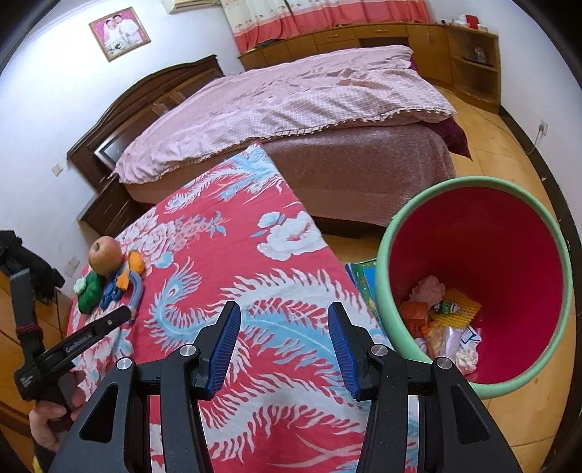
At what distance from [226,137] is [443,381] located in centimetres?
86.0

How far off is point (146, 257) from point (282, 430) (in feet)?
1.01

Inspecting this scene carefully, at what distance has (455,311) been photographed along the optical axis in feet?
0.98

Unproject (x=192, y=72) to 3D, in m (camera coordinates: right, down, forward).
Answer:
(-1.064, -2.001, 1.794)

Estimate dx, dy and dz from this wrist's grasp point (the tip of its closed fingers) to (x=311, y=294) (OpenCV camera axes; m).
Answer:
(0.020, 0.000, 0.048)

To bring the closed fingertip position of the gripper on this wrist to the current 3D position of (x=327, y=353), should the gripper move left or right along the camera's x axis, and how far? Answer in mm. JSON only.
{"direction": "right", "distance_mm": 28}

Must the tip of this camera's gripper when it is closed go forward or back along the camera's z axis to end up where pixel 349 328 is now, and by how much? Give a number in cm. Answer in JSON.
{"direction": "back", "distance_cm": 3.7}

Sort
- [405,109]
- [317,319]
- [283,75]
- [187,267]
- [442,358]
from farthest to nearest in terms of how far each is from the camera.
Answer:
[283,75] > [405,109] > [187,267] > [317,319] > [442,358]

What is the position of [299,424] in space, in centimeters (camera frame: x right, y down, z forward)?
(0.9, 11.9, 11.9)

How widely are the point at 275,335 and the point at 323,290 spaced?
2.07 inches

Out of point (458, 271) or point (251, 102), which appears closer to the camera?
point (458, 271)

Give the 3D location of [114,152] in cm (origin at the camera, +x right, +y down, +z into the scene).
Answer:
(-144.4, -81.0, 134.6)

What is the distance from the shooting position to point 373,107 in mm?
458

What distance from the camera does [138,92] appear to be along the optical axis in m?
1.39

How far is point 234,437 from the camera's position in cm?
12.3

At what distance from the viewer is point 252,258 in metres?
0.22

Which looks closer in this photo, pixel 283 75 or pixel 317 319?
pixel 317 319

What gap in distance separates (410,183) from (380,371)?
578 mm

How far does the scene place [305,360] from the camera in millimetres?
147

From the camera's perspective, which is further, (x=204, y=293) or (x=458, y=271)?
(x=458, y=271)

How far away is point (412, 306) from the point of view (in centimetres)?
32.6

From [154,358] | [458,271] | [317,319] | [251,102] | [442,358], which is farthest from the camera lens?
[251,102]

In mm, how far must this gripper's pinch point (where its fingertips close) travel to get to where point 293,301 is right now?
51

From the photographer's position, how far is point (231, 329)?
0.10 meters

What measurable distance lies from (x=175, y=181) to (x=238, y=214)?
910mm

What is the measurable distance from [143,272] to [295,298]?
0.24 m

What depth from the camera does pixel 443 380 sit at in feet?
0.18
